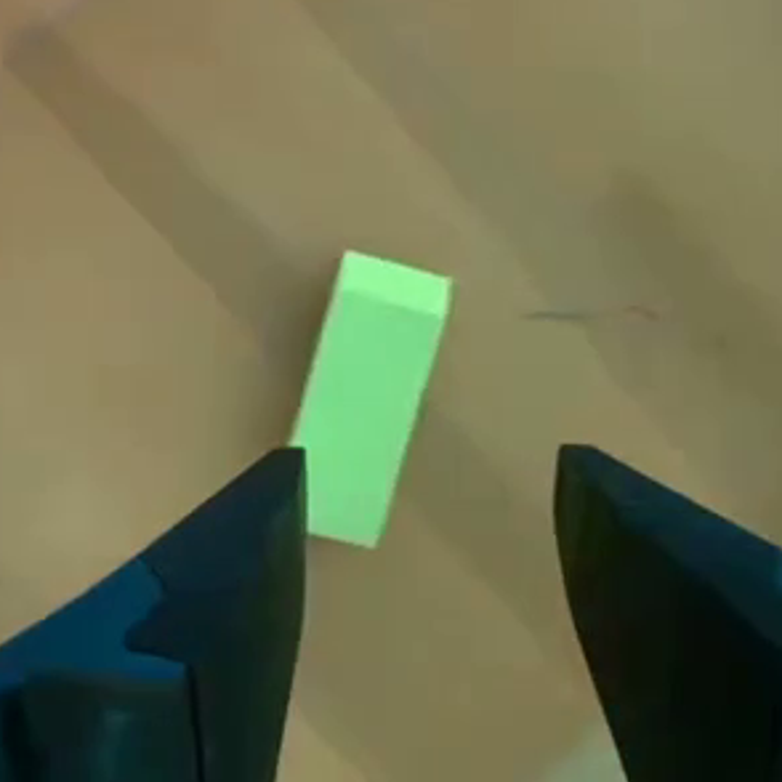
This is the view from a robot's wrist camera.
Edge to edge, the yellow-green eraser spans 2.0 centimetres.
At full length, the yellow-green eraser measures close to 4.9 centimetres.
